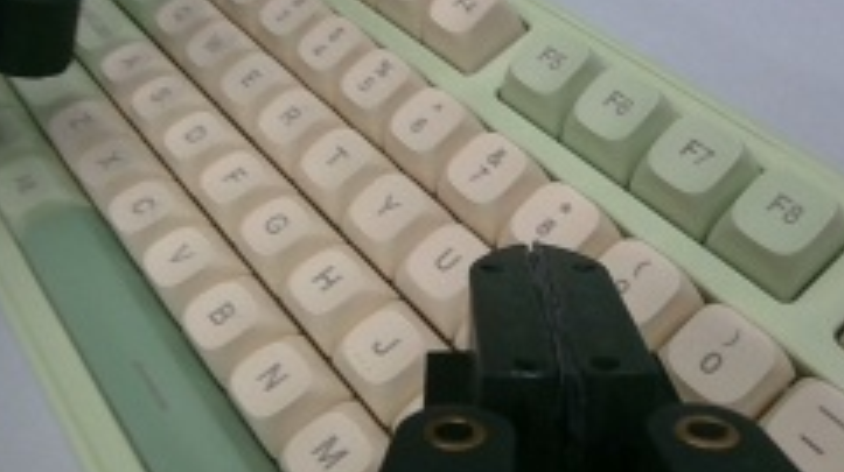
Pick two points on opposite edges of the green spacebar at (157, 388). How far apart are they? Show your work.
True span: about 1.7 cm
Endpoints: (120, 414), (198, 361)
Span in pixels = sqrt((198 - 120)^2 + (414 - 361)^2) = 94 px
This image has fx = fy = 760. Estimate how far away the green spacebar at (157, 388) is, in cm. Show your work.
Depth = focal length * true span / span in pixels = 760 * 1.7 / 94 = 13.7 cm
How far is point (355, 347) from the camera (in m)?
0.138
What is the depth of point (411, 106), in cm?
16.3
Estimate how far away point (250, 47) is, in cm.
19.0
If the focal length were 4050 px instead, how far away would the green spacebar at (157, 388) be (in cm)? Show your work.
Depth = focal length * true span / span in pixels = 4050 * 1.7 / 94 = 73.2 cm
